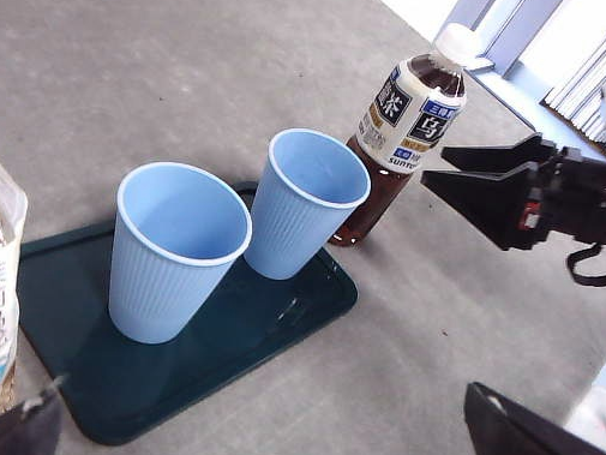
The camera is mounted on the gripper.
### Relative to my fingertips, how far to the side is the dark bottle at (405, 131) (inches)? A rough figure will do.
4 inches right

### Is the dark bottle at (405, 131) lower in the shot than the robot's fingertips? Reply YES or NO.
NO

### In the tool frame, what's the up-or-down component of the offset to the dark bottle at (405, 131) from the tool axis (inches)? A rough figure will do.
1 inch up

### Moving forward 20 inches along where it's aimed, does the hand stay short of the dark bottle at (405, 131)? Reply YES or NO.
NO

